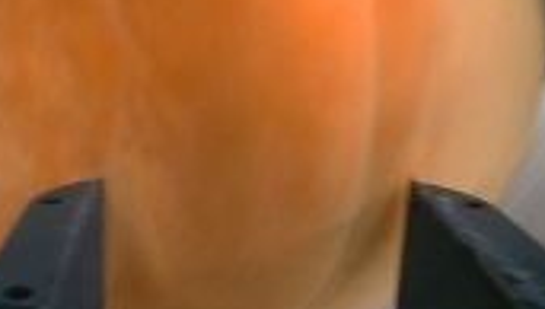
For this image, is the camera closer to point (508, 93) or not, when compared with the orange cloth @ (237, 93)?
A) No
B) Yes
A) No
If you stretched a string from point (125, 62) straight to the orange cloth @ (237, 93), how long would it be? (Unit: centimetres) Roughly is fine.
2 centimeters.
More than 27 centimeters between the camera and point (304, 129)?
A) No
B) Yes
A) No
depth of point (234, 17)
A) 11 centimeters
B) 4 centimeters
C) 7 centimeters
A) 11 centimeters
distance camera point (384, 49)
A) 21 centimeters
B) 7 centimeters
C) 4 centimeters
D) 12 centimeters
D) 12 centimeters
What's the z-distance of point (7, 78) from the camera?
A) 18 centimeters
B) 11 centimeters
B) 11 centimeters
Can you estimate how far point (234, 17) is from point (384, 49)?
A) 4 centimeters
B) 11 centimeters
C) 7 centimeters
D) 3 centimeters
D) 3 centimeters
